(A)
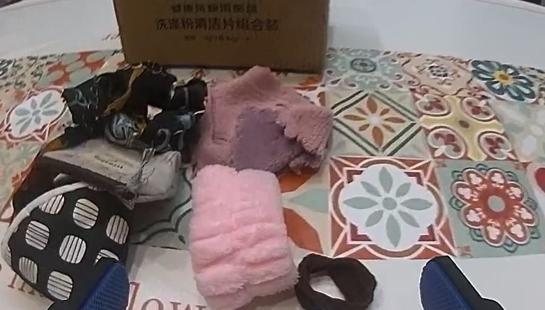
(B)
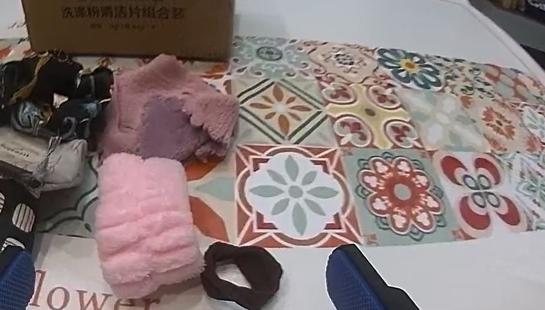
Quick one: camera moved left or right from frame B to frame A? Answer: left
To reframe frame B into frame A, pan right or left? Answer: left
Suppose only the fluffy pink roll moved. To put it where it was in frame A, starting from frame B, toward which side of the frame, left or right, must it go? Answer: right
